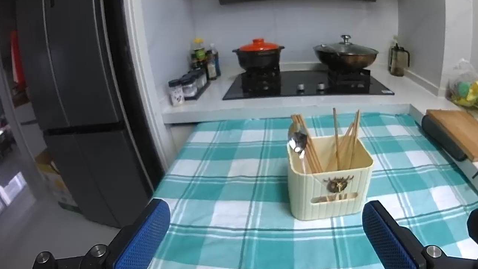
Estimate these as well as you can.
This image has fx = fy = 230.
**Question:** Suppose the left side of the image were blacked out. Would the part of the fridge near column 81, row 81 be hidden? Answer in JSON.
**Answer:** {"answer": "yes"}

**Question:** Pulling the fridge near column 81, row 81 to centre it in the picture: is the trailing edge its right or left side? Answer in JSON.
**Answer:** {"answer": "left"}

